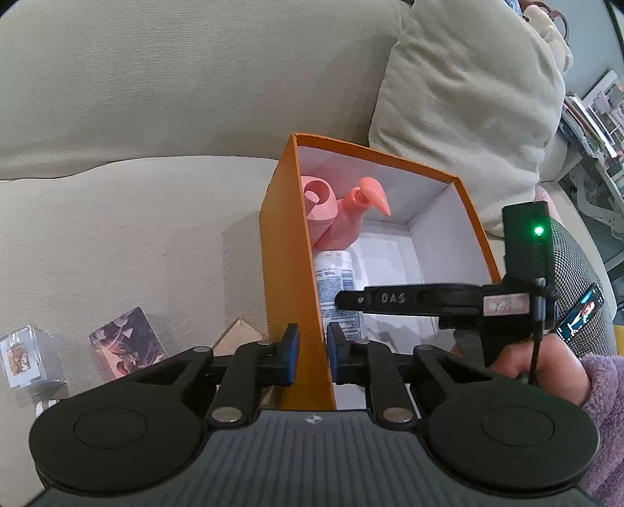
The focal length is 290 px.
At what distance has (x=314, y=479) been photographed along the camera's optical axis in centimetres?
4.4

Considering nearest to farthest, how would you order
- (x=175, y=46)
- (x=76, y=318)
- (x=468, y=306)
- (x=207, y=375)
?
1. (x=207, y=375)
2. (x=468, y=306)
3. (x=76, y=318)
4. (x=175, y=46)

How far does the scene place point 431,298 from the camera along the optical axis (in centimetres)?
17.6

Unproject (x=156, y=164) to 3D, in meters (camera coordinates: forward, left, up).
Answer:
(0.289, 0.180, 0.116)

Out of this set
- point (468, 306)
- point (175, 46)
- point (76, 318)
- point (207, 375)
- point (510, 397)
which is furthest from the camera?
point (175, 46)

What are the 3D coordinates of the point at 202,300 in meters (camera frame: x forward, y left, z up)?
(0.245, 0.099, -0.029)

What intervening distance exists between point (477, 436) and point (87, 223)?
325mm

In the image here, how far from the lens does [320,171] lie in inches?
10.00

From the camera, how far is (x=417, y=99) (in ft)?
0.990

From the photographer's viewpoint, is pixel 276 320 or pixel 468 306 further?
pixel 276 320

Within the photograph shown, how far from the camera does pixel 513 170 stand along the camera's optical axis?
0.380 metres

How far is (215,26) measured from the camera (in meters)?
0.228

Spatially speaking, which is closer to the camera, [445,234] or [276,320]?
[276,320]

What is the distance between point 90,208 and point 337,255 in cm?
25.9

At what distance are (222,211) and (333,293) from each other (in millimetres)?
141

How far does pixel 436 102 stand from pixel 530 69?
177 millimetres

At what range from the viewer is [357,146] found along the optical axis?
23.6 centimetres

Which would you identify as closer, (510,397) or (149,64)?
(510,397)

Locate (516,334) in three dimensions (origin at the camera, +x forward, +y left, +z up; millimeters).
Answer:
(149, -123, -42)

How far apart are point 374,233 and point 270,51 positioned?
0.831 feet

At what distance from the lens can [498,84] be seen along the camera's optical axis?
278mm

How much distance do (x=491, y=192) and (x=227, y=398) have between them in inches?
17.69

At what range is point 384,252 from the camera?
34.4 centimetres
